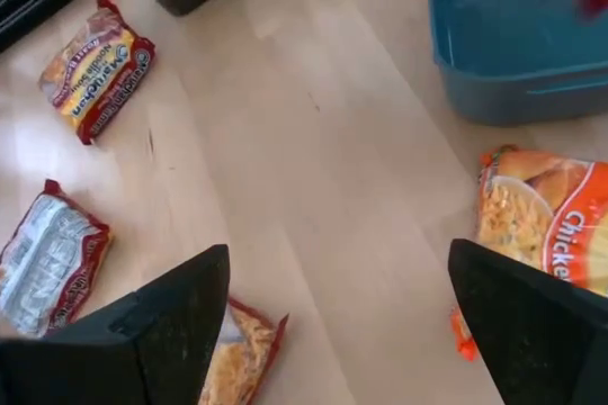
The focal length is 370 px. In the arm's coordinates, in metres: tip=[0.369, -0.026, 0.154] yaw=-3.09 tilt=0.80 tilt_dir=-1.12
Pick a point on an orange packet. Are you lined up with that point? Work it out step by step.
Orange packet: at (572, 230)
Spot straight below the gripper: (403, 308)
Offset right in the picture ≈ 0.098 m
Offset up in the picture ≈ 0.036 m
Picture right, in the arm's axes = (cos(yaw), sin(yaw)) = (cos(-3.09), sin(-3.09)) = (-0.999, -0.052)
Picture up, in the arm's axes = (-sin(yaw), cos(yaw)) = (0.052, -0.999)
Move = offset right · picture right + offset up · picture up = 0.098 · (-0.999, -0.052) + 0.036 · (0.052, -0.999) = (-0.096, -0.041) m
Goal = tip + move = (0.369, -0.026) + (-0.096, -0.041) = (0.273, -0.067) m
Length of the move = √((-0.096)² + (-0.041)²) = 0.104 m
Lined up (within 0.02 m)? 0.104 ≥ 0.02, so no
